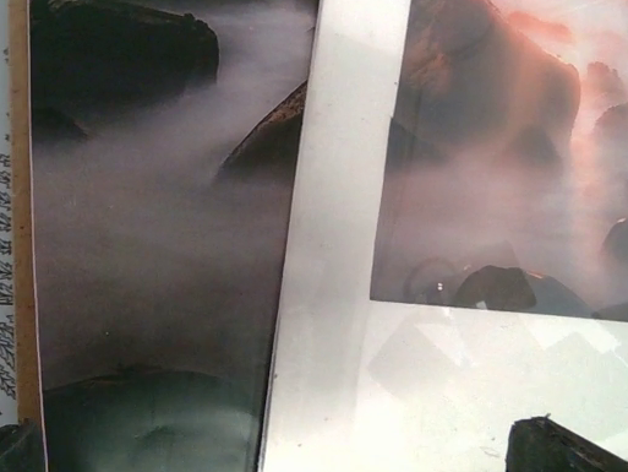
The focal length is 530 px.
<question>What distance is the surface at (x=47, y=440) from the camera at? Answer in m.</question>
<answer>Maybe 0.099 meters.</answer>
<question>I want to know how far the surface at (x=528, y=227) is from the camera. Answer in m.</question>
<answer>Roughly 0.163 meters.</answer>
<question>Between the surface at (x=296, y=281) and the surface at (x=18, y=236), which is at greater depth?</question>
<answer>The surface at (x=296, y=281), it's more distant.</answer>
